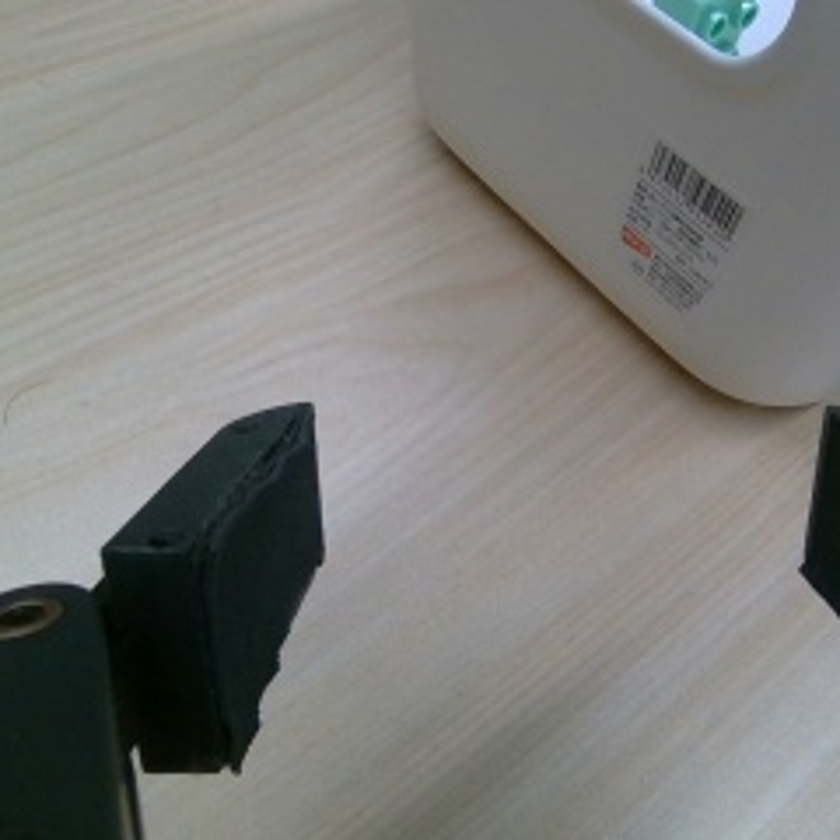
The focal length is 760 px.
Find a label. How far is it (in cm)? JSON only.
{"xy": [680, 222], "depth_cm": 16.4}
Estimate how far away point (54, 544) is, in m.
0.165
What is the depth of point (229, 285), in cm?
20.7
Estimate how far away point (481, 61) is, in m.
0.192
